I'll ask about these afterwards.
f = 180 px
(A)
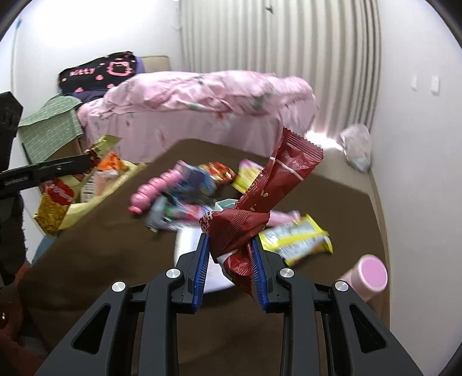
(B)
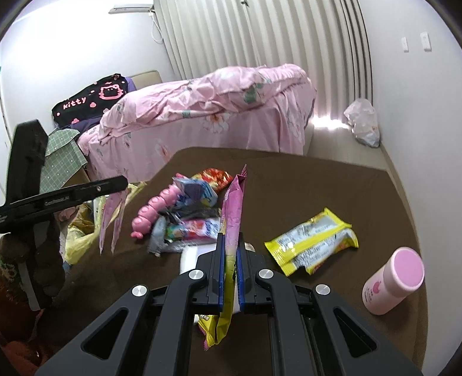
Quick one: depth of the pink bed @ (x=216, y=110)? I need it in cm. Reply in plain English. About 51.7 cm from the camera.
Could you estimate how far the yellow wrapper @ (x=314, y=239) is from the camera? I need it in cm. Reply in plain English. Depth: 19.4 cm.
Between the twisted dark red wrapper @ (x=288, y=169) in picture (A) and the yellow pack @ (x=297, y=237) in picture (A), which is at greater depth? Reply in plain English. The yellow pack, it's more distant.
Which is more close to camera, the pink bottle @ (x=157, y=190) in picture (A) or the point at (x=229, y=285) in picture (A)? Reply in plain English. The point at (x=229, y=285) in picture (A) is nearer.
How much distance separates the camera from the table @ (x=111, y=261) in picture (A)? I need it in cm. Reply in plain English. It's 19.7 cm away.
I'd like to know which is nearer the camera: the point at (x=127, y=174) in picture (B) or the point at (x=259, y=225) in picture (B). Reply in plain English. That's the point at (x=259, y=225) in picture (B).
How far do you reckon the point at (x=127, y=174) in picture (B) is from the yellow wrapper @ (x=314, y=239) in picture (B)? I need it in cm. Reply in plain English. I get 114.3 cm.
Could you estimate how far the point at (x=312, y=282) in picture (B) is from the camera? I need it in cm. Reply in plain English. I'd say 17.3 cm.
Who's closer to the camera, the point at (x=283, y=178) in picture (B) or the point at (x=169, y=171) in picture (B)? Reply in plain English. It's the point at (x=283, y=178) in picture (B).
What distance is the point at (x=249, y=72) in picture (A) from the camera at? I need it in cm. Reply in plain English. Approximately 48.6 cm.
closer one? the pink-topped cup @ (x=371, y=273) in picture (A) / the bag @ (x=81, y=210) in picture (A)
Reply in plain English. The pink-topped cup, I think.
